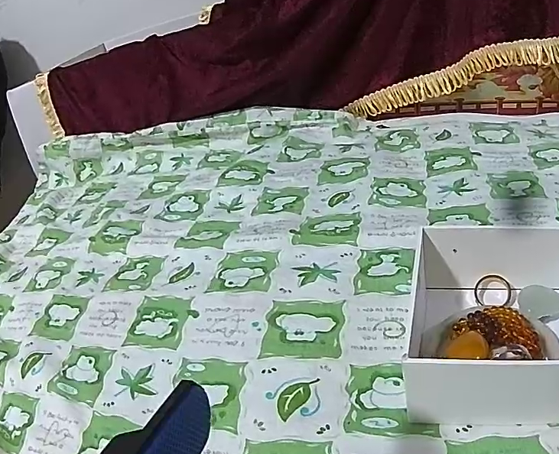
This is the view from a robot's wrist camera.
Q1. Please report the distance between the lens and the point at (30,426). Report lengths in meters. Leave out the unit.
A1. 0.236

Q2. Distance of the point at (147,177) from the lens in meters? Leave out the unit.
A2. 0.496

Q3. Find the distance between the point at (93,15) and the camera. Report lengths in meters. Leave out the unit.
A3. 0.800

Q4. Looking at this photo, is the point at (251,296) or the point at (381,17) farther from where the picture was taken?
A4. point at (381,17)

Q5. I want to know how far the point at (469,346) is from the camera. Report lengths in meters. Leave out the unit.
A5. 0.200

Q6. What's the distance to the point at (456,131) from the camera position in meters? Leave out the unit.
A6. 0.421

